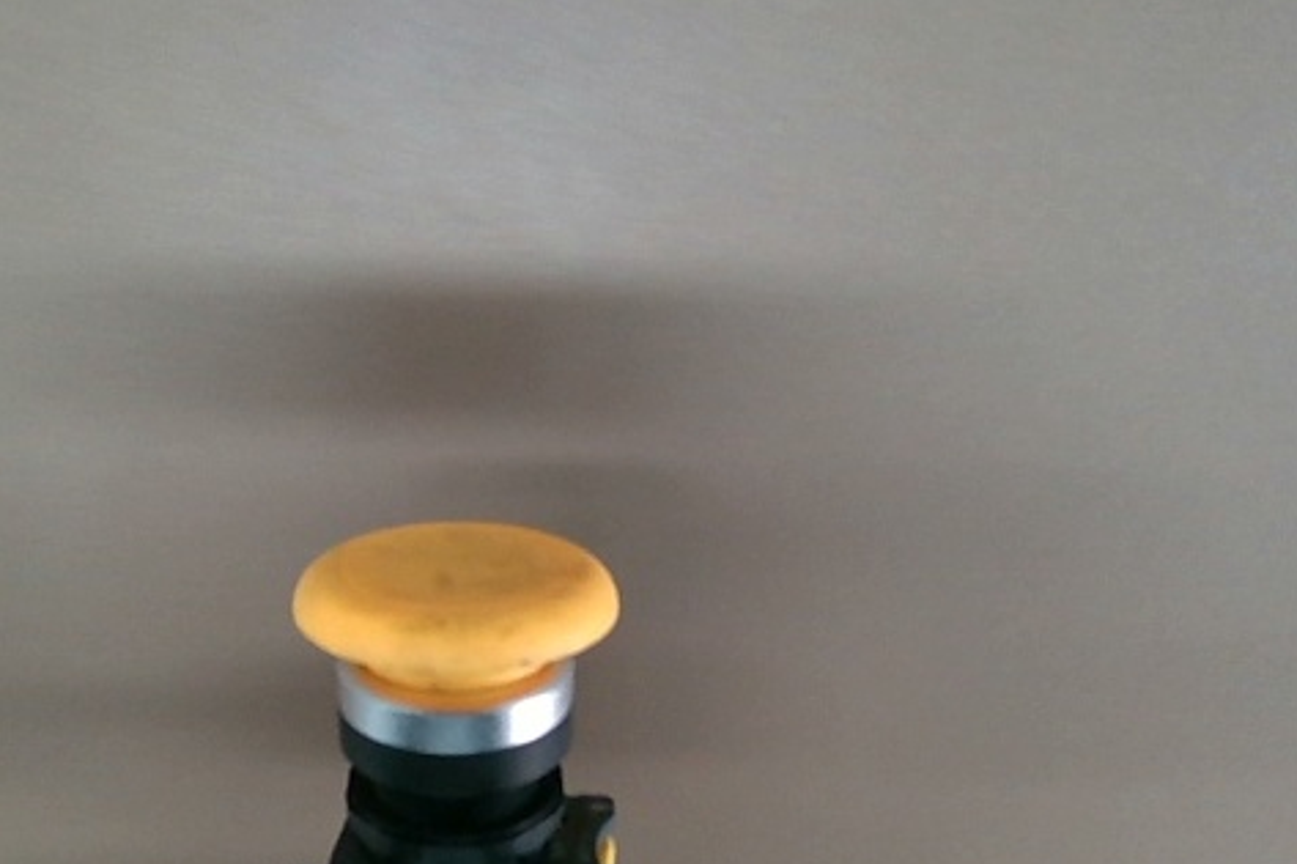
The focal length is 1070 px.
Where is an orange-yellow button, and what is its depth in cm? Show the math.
Position in the image: (442, 607)
Edge pixels: (294, 606), (618, 606)
Size in the image = 618 - 294 = 324 px
Physical size ≈ 4.1 cm
Distance = focal length · physical size / size in the image = 1070 · 4.1 / 324 = 13.5 cm
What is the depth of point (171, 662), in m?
0.265
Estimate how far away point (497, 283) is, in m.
0.242
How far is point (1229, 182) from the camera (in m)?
0.242
